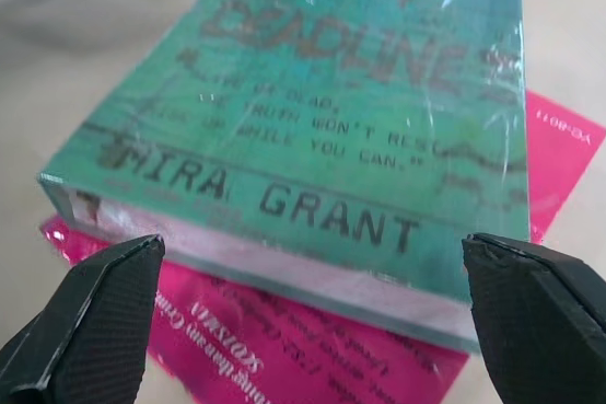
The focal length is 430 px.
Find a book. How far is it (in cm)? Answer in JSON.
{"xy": [316, 134], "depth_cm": 15.7}
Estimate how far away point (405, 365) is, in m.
0.140
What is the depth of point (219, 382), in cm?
13.8
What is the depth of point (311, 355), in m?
0.141
